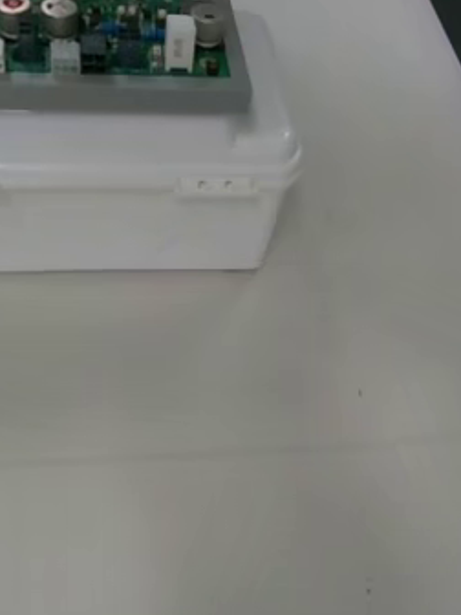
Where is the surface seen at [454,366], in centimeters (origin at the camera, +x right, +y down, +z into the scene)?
(15.3, 4.1, 48.8)

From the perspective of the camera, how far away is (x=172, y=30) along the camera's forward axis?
37.4 centimetres

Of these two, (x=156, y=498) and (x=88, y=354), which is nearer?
(x=156, y=498)

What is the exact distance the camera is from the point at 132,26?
0.405 meters

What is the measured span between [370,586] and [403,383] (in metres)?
0.142

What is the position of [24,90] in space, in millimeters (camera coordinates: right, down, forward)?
(-102, -107, 369)

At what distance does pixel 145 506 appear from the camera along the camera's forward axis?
398 millimetres

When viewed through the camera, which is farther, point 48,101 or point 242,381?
point 242,381

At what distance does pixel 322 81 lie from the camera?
679mm

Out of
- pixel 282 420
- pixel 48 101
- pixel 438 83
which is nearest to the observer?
pixel 48 101

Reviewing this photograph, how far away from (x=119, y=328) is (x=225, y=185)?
12.0 cm

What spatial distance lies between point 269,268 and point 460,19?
2047mm

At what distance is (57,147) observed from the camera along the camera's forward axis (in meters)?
0.394

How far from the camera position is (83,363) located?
453 millimetres

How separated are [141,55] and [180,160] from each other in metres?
0.057

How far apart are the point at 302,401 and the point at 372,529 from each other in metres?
0.092

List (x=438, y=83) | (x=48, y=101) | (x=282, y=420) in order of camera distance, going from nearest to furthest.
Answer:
(x=48, y=101) → (x=282, y=420) → (x=438, y=83)

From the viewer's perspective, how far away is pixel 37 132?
0.391 metres

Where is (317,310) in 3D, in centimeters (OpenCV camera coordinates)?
(6.1, 0.3, 50.5)

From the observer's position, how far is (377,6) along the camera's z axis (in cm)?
78.3

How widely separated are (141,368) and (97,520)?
0.104 m

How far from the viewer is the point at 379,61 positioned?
0.715m

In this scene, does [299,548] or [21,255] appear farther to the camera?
[21,255]
